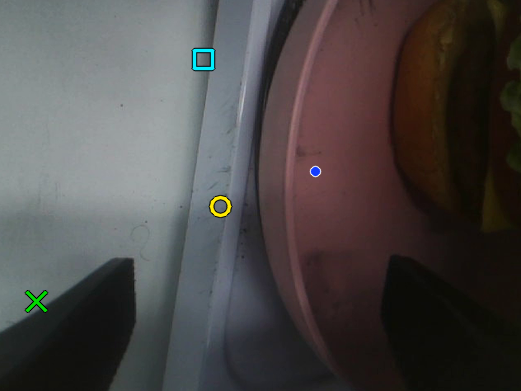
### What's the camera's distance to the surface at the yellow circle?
16 centimetres.

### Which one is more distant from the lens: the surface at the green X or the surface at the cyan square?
The surface at the cyan square.

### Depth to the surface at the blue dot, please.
18 centimetres.

